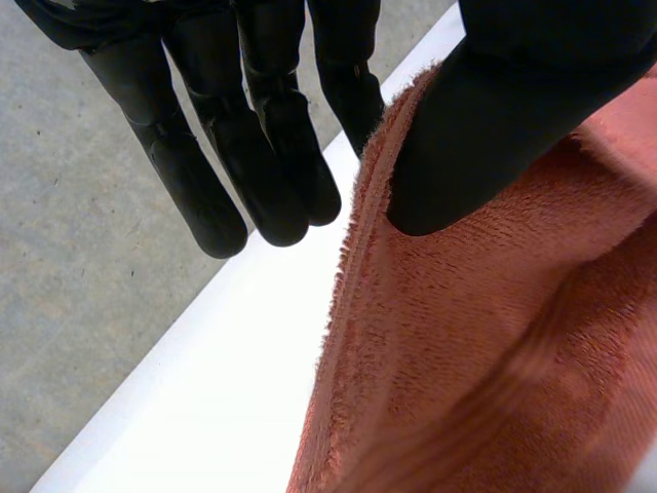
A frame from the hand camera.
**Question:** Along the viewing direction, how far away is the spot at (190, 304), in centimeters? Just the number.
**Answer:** 65.7

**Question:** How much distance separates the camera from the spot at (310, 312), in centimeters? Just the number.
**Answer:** 36.1

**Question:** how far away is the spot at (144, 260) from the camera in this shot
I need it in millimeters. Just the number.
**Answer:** 624

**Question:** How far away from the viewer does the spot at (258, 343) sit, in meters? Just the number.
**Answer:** 0.389

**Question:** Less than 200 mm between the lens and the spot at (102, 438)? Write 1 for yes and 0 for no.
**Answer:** 0

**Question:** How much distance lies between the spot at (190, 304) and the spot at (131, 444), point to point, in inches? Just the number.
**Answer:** 10.2

